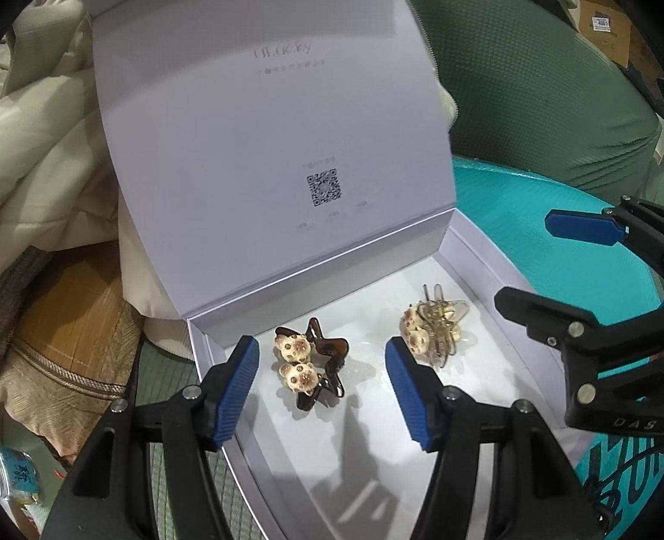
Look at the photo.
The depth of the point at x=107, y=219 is 140 mm.
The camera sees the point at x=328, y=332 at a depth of 195 mm.
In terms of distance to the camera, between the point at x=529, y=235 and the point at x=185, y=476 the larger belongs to the point at x=529, y=235.
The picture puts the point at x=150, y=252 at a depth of 122 mm.
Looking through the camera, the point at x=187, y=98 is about 101 mm away.
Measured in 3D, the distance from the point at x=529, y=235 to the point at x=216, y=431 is 353 mm.
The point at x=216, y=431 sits 62 mm from the camera.
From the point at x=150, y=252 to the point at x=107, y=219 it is 74 mm.
